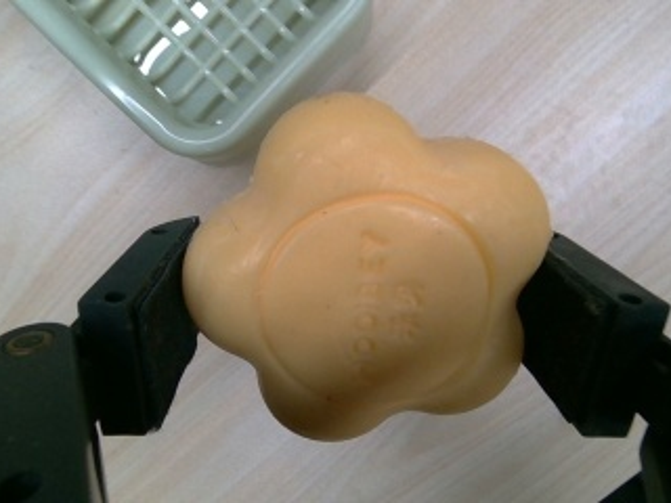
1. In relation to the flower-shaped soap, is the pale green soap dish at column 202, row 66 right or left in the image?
Left
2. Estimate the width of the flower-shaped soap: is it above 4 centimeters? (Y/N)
Y
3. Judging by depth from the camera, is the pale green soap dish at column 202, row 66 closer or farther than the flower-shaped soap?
Farther
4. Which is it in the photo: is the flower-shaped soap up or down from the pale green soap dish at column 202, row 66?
Down
